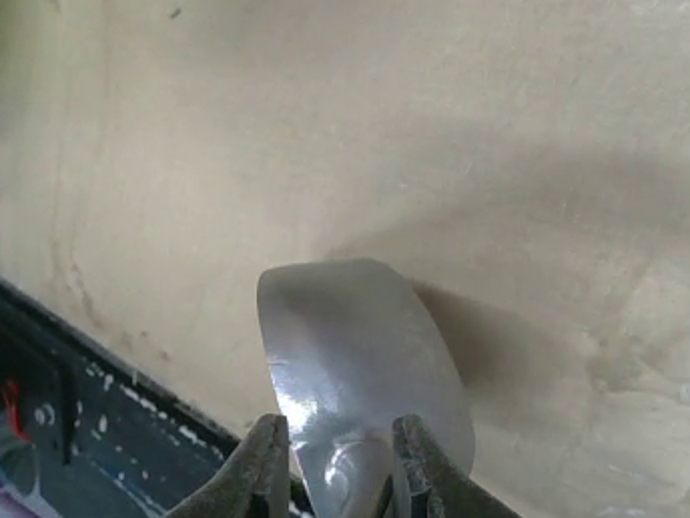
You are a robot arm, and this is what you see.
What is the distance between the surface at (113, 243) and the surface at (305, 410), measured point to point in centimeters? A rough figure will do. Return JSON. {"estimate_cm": 27}
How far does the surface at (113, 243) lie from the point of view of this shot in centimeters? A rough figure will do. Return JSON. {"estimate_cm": 41}
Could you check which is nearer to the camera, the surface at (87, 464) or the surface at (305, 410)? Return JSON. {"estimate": "surface at (305, 410)"}
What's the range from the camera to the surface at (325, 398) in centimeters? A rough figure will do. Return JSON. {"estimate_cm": 17}
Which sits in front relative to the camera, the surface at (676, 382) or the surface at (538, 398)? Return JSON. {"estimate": "surface at (676, 382)"}
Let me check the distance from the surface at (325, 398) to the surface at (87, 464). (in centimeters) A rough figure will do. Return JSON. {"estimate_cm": 35}
